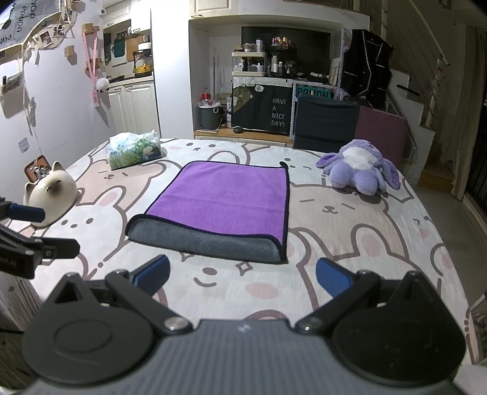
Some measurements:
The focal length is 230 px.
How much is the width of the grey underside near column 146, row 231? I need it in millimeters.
Something like 40 mm.
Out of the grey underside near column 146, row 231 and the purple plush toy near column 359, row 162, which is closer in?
The grey underside, it seems.
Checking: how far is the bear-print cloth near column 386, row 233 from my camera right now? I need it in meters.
The camera is 0.418 m from the bear-print cloth near column 386, row 233.
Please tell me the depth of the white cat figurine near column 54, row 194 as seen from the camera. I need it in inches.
Its depth is about 16.5 in.
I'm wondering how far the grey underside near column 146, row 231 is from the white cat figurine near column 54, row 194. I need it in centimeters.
About 30.4 cm, straight-line.
